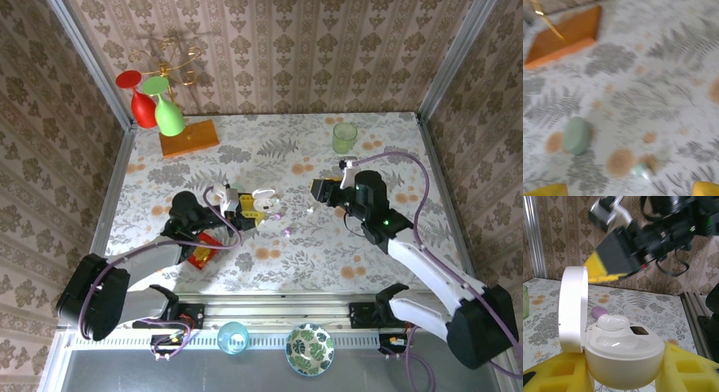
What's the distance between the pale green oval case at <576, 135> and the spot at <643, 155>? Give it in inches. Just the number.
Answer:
4.4
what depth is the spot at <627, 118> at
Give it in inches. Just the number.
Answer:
15.4
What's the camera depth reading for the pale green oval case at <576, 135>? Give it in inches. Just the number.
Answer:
15.4
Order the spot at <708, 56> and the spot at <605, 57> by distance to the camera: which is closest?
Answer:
spot at <708, 56>
